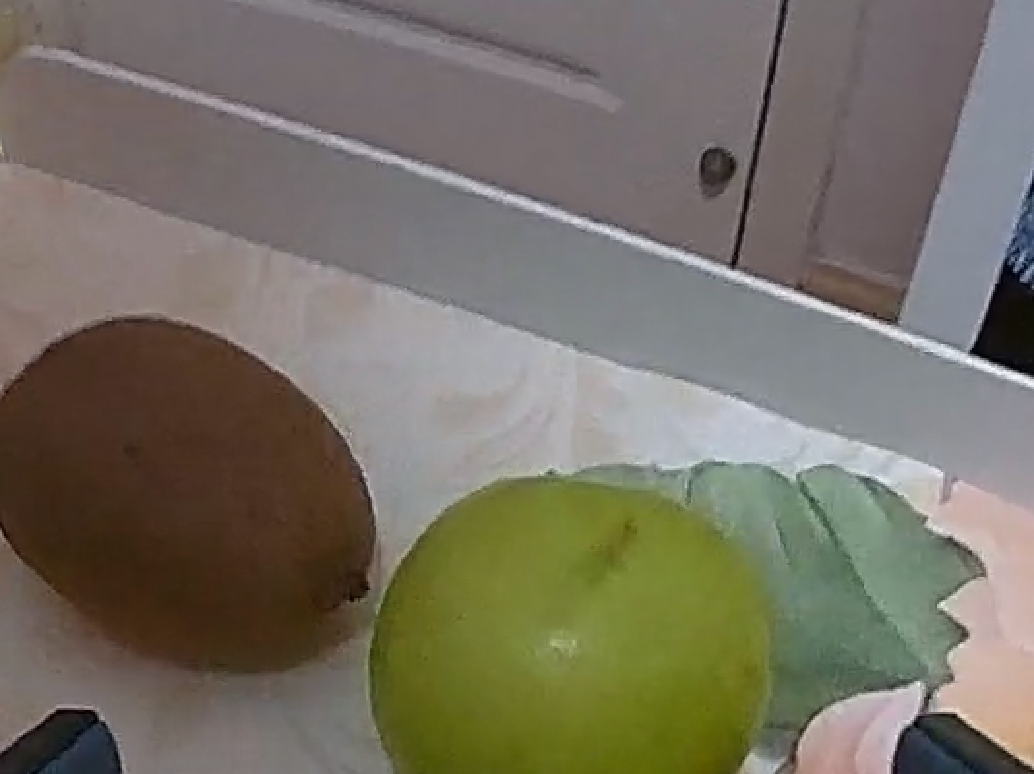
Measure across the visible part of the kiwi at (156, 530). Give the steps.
True size ~ 4.7 cm
Endpoints: (80, 614), (293, 381)
Size in the image = sqrt((293 - 80)**2 + (614 - 381)**2) = 316 px
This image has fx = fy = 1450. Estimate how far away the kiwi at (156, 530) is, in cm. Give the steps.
Depth = focal length * true size / size in the image = 1450 * 4.7 / 316 = 21.6 cm
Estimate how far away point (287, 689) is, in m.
0.213
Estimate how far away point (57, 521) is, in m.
0.204
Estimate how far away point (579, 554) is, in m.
0.175
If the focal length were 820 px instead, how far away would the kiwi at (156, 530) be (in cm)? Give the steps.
Depth = focal length * true size / size in the image = 820 * 4.7 / 316 = 12.2 cm
